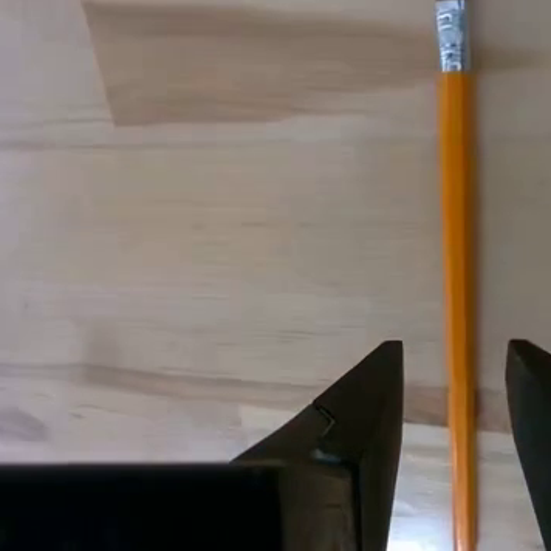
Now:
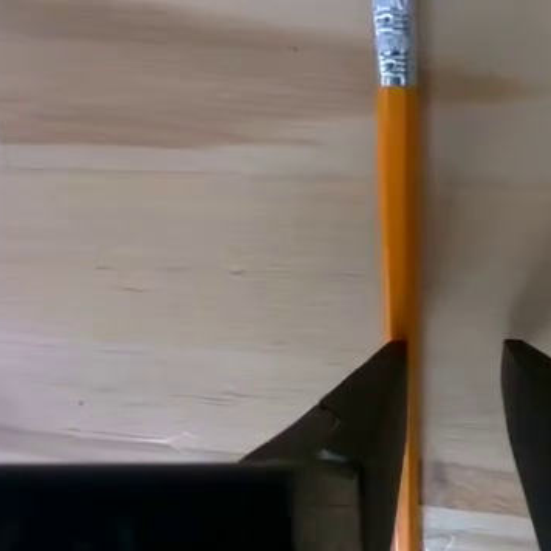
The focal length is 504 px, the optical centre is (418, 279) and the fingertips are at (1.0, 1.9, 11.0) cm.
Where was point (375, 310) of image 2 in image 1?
[432, 254]
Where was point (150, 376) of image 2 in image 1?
[232, 319]
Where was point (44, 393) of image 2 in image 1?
[142, 337]
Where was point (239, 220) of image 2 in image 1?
[310, 180]
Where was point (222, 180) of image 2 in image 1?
[295, 146]
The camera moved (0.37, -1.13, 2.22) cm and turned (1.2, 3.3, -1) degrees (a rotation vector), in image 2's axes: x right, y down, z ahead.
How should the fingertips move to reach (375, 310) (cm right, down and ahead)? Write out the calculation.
Match in image 1: (432, 254)
Lens distortion: small
Corrected for the turn = (432, 254) rotated by (-1.2, -3.3, 1) degrees = (403, 265)
Shift in y = 265 - 310 = -45 px
Pixels from centre = 265 - 279 = -14 px
Depth = (focal length * move down - pixels from centre * move ahead) / shift = (504 * (-1.13) - (-14) * 2.22) / (-45) = (-569.52 - (-31.08)) / (-45) = -538.44 / (-45) = 12.0 cm
Right of the camera = (x - centre x) * depth / focal length = (375 - 418) * 12.0 / 504 = -1.0 cm
Down from the camera = (y - centre y) * depth / focal length = (310 - 279) * 12.0 / 504 = 0.7 cm
From the fingertips = (right, down, depth) - fingertips = (-1.0, 0.7, 12.0) - (1.0, 1.9, 11.0) = (-2.0, -1.2, 1.0) cm
If I closed now, would that point be between the fingertips? maybe
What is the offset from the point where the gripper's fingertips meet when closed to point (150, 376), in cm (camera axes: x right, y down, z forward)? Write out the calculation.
Match in image 1: (232, 319)
Lens distortion: small
Corrected for the turn = (232, 319) rotated by (-1.2, -3.3, 1) degrees = (197, 327)
Shift in y = 327 - 376 = -49 px
Pixels from centre = 327 - 279 = 48 px
Depth = (focal length * move down - pixels from centre * move ahead) / shift = (504 * (-1.13) - 48 * 2.22) / (-49) = (-569.52 - 106.56) / (-49) = -676.08 / (-49) = 13.8 cm
Right of the camera = (x - centre x) * depth / focal length = (150 - 418) * 13.8 / 504 = -7.3 cm
Down from the camera = (y - centre y) * depth / focal length = (376 - 279) * 13.8 / 504 = 2.7 cm
From the fingertips = (right, down, depth) - fingertips = (-7.3, 2.7, 13.8) - (1.0, 1.9, 11.0) = (-8.3, 0.8, 2.8) cm
If I closed now, would that point be between the fingertips? no
